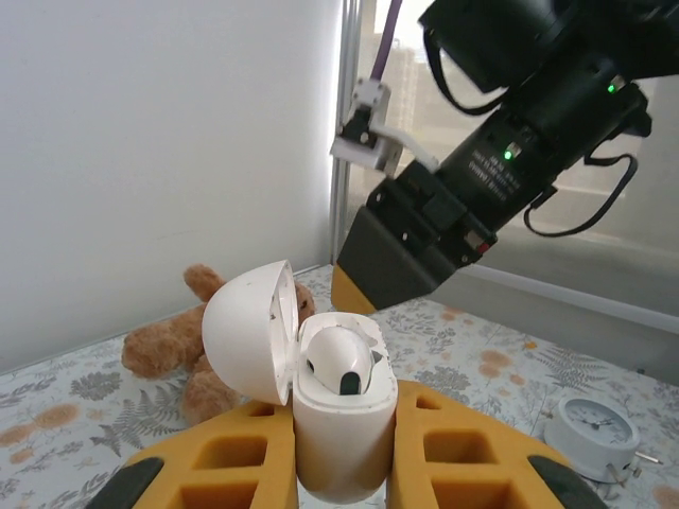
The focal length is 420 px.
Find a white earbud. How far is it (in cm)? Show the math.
Position in the image: (341, 361)
Edge pixels: (307, 352), (372, 368)
Apparent size = sqrt((372 - 307)^2 + (368 - 352)^2) = 67 px
Physical size ≈ 1.3 cm
Distance from the camera = focal length * physical size / apparent size = 420 * 1.3 / 67 = 8.1 cm
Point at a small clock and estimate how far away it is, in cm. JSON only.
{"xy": [592, 432], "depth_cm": 44.4}
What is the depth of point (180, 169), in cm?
72.0
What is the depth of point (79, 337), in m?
0.659
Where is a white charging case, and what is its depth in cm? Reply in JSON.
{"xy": [256, 347], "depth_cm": 7.5}
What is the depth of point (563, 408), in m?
0.463
